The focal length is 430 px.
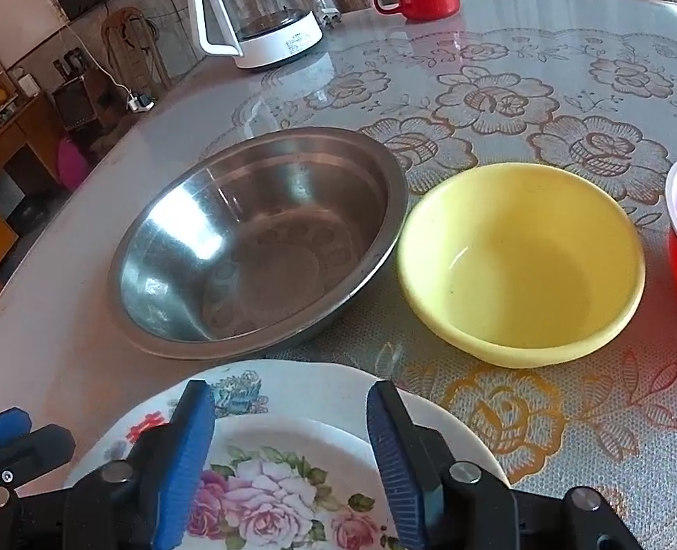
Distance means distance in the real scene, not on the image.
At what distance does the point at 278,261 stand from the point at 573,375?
18.1cm

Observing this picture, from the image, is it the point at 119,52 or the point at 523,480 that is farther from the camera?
the point at 119,52

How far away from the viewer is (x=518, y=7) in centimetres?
48.1

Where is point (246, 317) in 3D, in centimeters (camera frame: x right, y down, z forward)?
(-5.3, 2.5, 24.4)

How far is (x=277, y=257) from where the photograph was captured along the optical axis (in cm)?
26.5

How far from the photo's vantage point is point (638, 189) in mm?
225

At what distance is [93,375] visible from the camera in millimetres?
246

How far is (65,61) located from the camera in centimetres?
194.9

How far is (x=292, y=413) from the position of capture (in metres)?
0.157

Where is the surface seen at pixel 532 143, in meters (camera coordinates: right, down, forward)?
(0.146, -0.096, 0.282)

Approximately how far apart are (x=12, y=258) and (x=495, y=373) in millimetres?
2911

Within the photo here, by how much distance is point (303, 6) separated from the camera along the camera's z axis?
501mm

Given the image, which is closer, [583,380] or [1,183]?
[583,380]

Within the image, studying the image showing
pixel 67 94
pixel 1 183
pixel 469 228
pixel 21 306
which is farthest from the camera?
pixel 1 183

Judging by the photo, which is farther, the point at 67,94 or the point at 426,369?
the point at 67,94

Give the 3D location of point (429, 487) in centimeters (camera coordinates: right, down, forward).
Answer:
(1.8, 4.1, 7.3)

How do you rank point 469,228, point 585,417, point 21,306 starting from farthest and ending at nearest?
point 21,306, point 469,228, point 585,417

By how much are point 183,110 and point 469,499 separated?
58.3 cm

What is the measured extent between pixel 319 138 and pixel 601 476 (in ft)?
0.788

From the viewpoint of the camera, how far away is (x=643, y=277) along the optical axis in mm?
143

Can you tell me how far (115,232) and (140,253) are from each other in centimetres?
15.4

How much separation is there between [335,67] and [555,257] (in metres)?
0.377

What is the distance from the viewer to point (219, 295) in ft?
0.856
